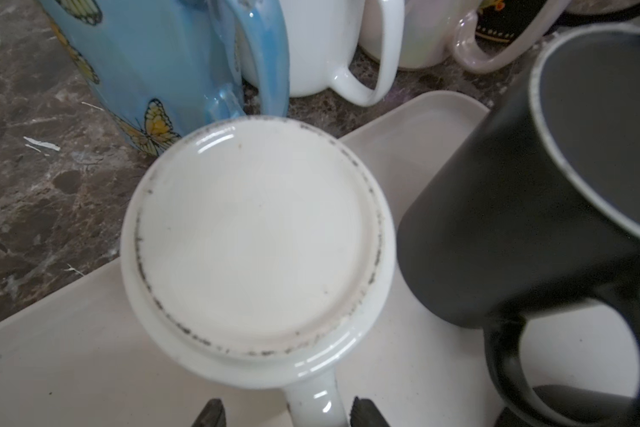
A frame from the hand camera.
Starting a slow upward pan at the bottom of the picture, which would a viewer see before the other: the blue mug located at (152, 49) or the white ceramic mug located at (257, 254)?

the white ceramic mug

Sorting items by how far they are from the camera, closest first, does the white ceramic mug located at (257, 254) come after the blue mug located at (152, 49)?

no

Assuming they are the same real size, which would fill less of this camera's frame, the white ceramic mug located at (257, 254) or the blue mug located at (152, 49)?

the blue mug

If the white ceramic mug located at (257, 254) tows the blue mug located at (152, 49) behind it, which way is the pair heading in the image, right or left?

right

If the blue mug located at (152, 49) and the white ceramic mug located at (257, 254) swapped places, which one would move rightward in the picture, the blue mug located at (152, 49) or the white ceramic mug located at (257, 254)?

the blue mug

